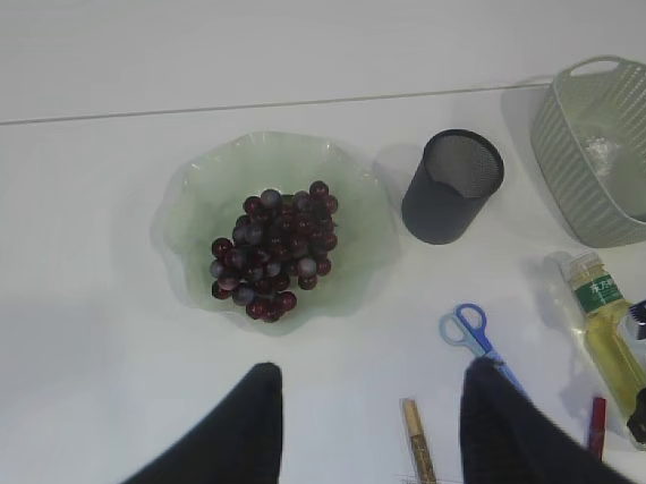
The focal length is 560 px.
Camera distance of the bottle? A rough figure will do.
553 millimeters
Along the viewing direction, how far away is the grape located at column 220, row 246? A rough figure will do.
489 millimeters
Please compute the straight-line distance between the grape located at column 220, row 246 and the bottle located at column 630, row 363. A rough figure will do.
410 millimeters
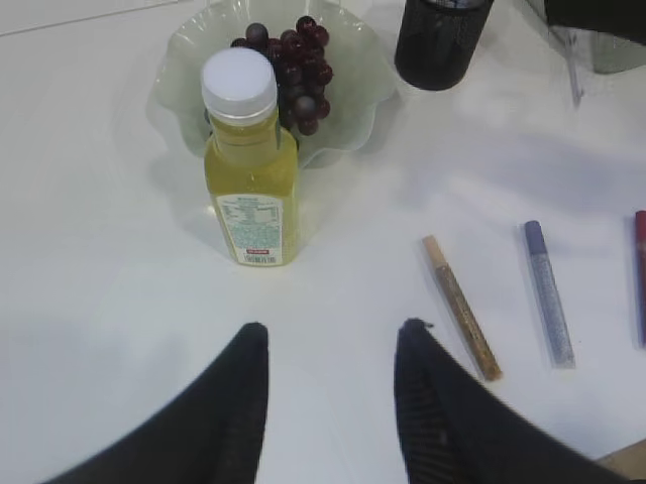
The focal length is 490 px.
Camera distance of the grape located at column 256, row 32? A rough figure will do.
417 millimeters
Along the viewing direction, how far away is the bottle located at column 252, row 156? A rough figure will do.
301 millimeters
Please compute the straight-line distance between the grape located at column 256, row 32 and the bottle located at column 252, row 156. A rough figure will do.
167 millimeters
